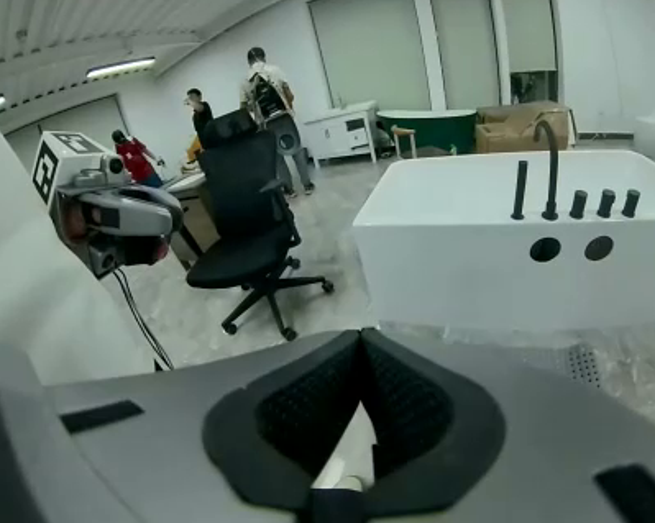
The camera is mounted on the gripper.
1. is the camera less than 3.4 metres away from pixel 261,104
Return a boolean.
True
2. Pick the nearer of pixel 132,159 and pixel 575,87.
Pixel 575,87
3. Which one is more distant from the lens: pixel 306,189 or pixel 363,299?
Pixel 306,189
